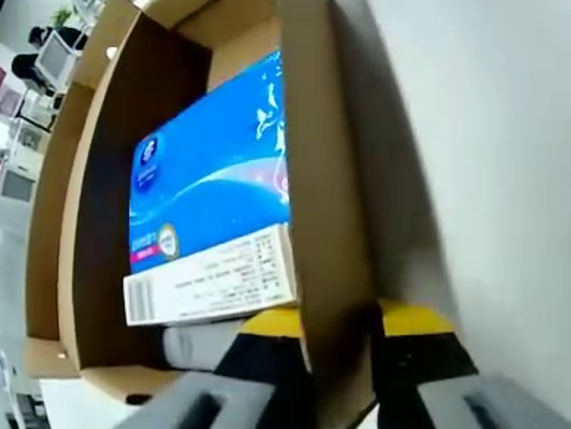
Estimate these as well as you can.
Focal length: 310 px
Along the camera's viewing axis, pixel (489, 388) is 5.3 centimetres out.
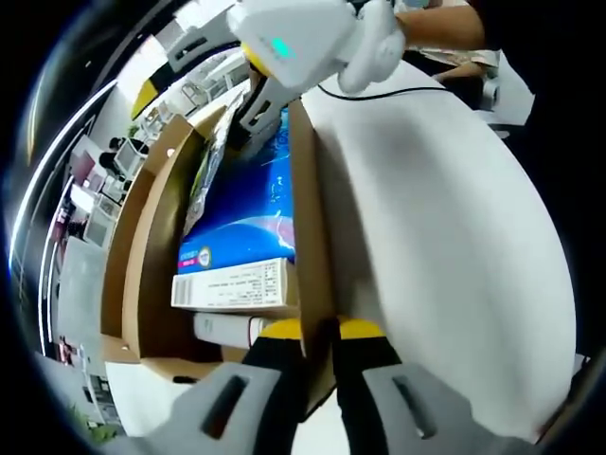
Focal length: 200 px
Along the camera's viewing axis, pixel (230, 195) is 16.4 centimetres out.
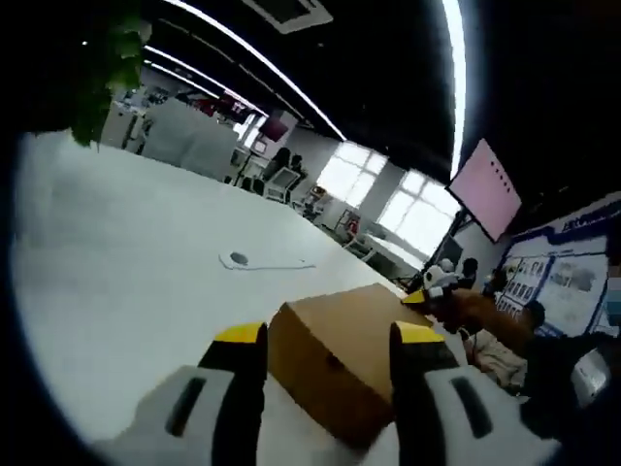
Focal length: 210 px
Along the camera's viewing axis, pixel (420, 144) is 366.9 centimetres out.
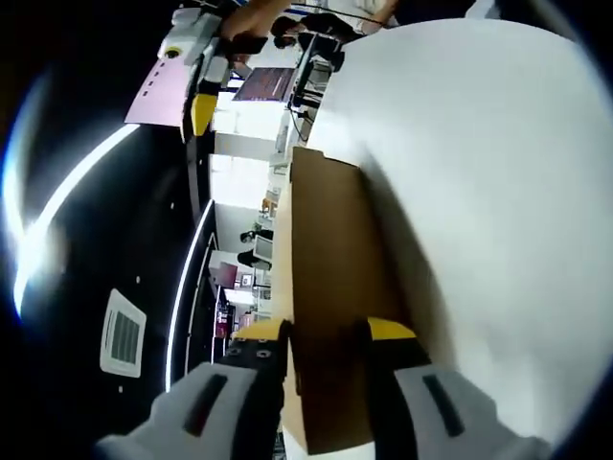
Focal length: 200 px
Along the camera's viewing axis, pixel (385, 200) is 20.2 centimetres out.
